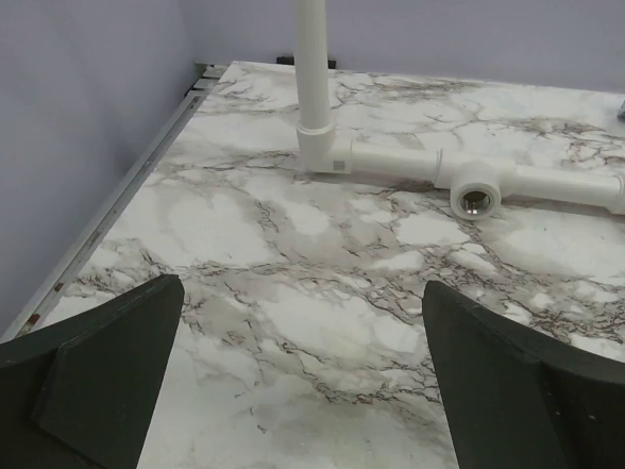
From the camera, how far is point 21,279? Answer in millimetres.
roughly 337 millimetres
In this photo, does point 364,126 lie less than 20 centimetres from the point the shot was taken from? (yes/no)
no
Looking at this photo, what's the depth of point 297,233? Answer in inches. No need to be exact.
roughly 14 inches
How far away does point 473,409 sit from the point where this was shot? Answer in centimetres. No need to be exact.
roughly 10 centimetres
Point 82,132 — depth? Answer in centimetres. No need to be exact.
roughly 38 centimetres
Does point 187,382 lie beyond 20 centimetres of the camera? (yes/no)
yes
